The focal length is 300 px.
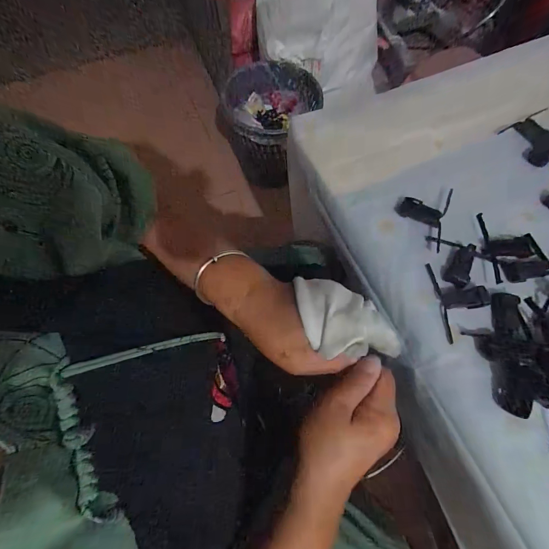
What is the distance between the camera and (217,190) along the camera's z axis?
102.4 cm

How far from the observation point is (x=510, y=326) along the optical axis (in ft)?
0.978

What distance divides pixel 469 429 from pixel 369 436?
5.34 inches

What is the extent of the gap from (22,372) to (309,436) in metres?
0.186

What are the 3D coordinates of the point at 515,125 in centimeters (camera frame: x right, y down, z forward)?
(31.8, -19.6, 40.1)

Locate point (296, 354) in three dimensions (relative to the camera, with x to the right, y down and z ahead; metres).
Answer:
(0.017, 0.061, 0.232)

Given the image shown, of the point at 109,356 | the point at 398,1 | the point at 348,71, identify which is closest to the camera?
the point at 109,356

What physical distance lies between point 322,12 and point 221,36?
0.934 ft

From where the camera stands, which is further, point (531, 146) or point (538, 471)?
point (531, 146)

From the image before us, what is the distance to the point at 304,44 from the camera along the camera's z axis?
825 mm

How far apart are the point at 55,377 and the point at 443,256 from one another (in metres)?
0.355

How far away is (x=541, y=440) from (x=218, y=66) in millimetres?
1052

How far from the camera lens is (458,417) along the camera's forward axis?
0.945ft

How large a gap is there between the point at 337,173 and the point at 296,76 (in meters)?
0.639

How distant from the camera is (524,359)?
283 mm

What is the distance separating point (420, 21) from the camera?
4.001 feet

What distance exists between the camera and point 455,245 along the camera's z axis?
335 millimetres

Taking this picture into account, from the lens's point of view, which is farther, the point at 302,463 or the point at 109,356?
the point at 302,463

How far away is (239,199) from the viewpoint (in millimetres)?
1026

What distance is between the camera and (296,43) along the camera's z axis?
82.7 centimetres

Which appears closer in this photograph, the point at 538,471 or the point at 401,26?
the point at 538,471

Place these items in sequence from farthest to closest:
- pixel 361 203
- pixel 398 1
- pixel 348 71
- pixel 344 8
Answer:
1. pixel 398 1
2. pixel 348 71
3. pixel 344 8
4. pixel 361 203

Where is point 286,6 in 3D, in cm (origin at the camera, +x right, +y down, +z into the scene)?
(3.1, -69.9, 79.3)
